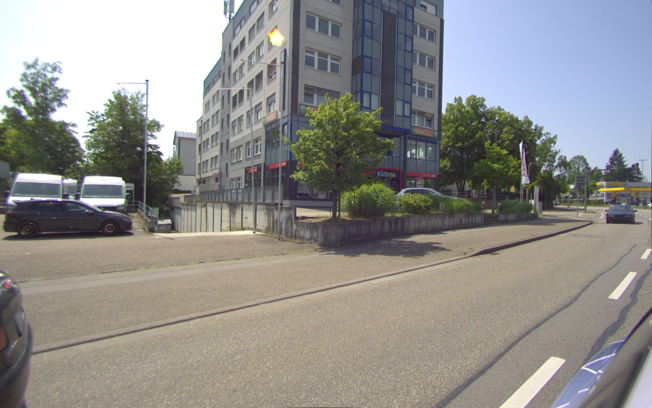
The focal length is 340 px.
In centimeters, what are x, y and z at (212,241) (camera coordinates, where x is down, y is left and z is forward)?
(151, 409, 1267)

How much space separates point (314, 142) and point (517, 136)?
2507 inches

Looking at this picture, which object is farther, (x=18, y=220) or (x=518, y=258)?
(x=18, y=220)

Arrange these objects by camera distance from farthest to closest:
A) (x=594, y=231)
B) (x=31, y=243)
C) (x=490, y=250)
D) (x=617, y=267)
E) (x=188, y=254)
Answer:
(x=594, y=231)
(x=31, y=243)
(x=490, y=250)
(x=188, y=254)
(x=617, y=267)

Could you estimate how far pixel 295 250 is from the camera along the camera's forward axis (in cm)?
1100

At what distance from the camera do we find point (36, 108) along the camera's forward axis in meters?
43.6

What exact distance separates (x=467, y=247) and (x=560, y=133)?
76254 mm

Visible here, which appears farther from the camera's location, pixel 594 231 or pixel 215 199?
pixel 215 199

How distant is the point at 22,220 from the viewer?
1282 centimetres

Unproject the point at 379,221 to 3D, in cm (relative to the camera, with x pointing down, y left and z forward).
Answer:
(84, -234, 1370)

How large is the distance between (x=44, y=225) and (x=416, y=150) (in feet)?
101

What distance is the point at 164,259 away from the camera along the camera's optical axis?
9095 mm

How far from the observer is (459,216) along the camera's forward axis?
18.6m

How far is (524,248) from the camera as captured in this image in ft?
36.8

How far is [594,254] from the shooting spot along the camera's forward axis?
970 cm

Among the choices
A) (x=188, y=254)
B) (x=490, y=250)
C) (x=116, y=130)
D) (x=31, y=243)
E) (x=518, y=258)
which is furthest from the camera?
(x=116, y=130)

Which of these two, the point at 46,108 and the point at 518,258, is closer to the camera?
the point at 518,258

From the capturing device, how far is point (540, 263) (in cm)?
824

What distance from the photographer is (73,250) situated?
10129mm

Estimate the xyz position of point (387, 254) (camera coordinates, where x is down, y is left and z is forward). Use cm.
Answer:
(148, -187, 964)

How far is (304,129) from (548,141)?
73.7 metres

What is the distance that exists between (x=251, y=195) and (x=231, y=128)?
25913 mm

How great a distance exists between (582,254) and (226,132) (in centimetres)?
4118
